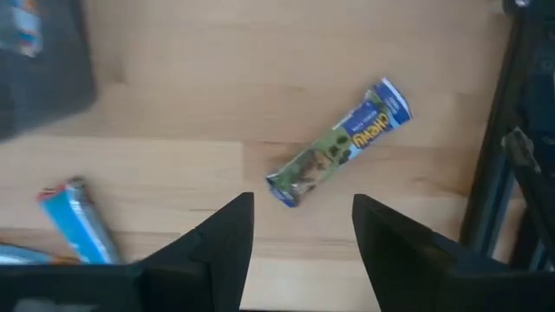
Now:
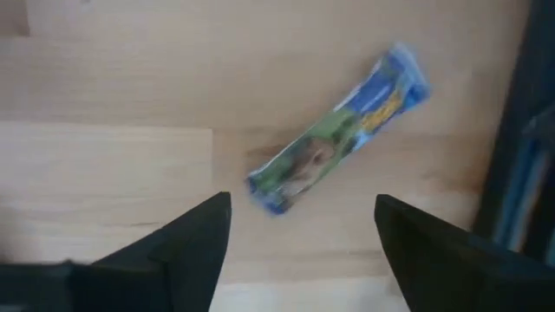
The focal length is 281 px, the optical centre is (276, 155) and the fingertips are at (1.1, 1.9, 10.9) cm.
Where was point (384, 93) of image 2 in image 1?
[372, 116]
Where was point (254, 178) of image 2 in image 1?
[272, 180]
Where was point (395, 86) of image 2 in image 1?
[381, 111]
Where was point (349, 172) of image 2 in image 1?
[347, 176]
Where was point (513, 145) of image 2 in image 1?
[492, 156]
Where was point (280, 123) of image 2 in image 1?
[293, 137]
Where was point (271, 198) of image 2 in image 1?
[285, 195]
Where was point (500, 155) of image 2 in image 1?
[483, 164]
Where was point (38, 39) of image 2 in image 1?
[129, 83]
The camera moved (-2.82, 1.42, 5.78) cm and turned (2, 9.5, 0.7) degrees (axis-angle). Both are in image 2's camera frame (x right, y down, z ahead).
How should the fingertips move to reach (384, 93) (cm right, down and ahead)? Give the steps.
In image 1: (372, 116)
Lens distortion: small
With the camera's turn undone = (372, 116) rotated by (-2, -9.5, -0.7) degrees = (322, 127)
Shift in x = 322 - 384 = -62 px
Pixels from centre = 322 - 276 = 46 px
Depth = (focal length · move right - pixels from centre · move ahead) / shift = (281 · (-2.82) - 46 · 5.78) / (-62) = (-792.42 - 265.88) / (-62) = -1058.3 / (-62) = 17.1 cm
Right of the camera = (x - centre x) · depth / focal length = (384 - 276) · 17.1 / 281 = 6.6 cm
Down from the camera = (y - centre y) · depth / focal length = (93 - 155) · 17.1 / 281 = -3.8 cm
From the fingertips = (right, down, depth) - fingertips = (6.6, -3.8, 17.1) - (1.1, 1.9, 10.9) = (5.5, -5.7, 6.2) cm
Between the fingers? no
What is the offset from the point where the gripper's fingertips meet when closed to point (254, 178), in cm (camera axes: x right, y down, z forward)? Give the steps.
In image 1: (272, 180)
Lens distortion: small
With the camera's turn undone = (272, 180) rotated by (-2, -9.5, -0.7) degrees = (225, 191)
Shift in x = 225 - 254 = -29 px
Pixels from centre = 225 - 276 = -51 px
Depth = (focal length · move right - pixels from centre · move ahead) / shift = (281 · (-2.82) - (-51) · 5.78) / (-29) = (-792.42 - (-294.78)) / (-29) = -497.64 / (-29) = 17.2 cm
Right of the camera = (x - centre x) · depth / focal length = (254 - 276) · 17.2 / 281 = -1.3 cm
Down from the camera = (y - centre y) · depth / focal length = (178 - 155) · 17.2 / 281 = 1.4 cm
From the fingertips = (right, down, depth) - fingertips = (-1.3, 1.4, 17.2) - (1.1, 1.9, 10.9) = (-2.4, -0.5, 6.3) cm
Between the fingers? no
